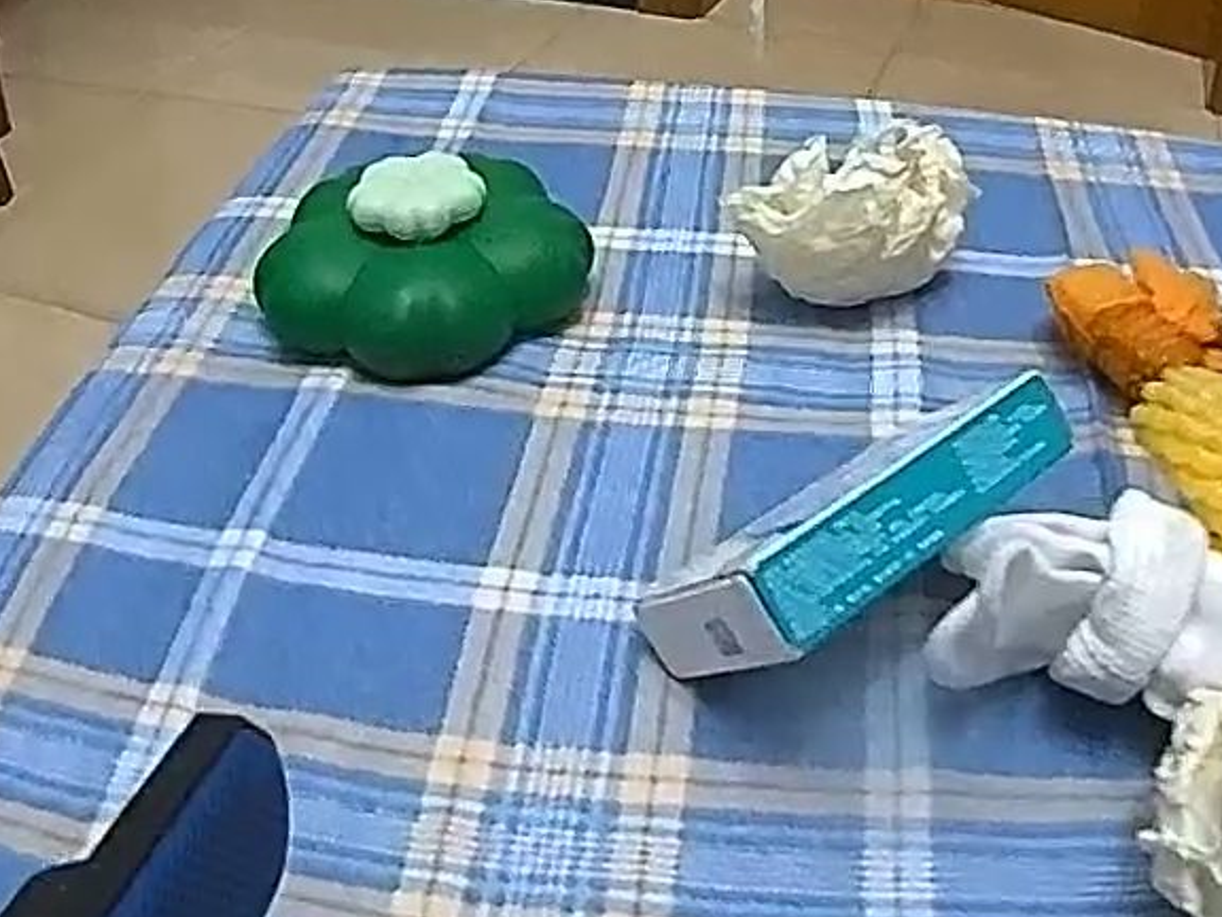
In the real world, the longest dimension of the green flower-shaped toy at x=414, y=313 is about 9.4 centimeters.
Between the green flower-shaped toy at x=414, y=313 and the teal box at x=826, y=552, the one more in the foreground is the teal box.
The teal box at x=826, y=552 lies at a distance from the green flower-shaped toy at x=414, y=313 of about 14.7 centimeters.
